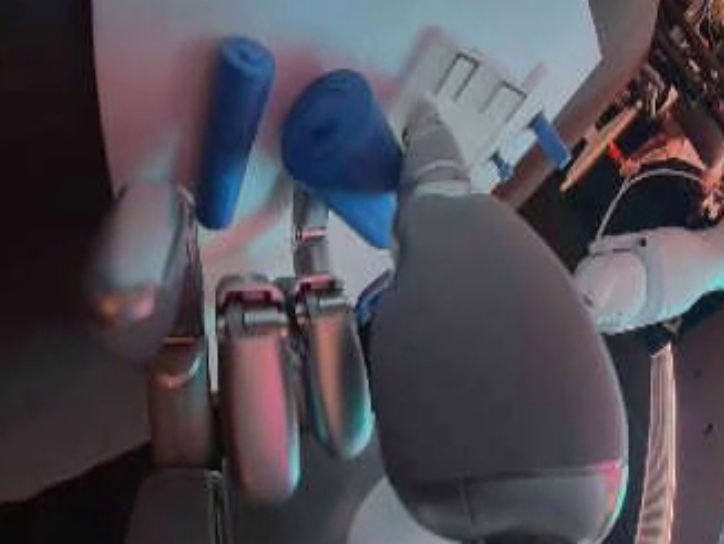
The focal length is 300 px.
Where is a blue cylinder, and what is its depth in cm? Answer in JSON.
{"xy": [243, 78], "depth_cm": 6.4}
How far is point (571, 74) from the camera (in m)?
0.235
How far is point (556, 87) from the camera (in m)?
0.232
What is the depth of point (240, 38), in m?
0.066
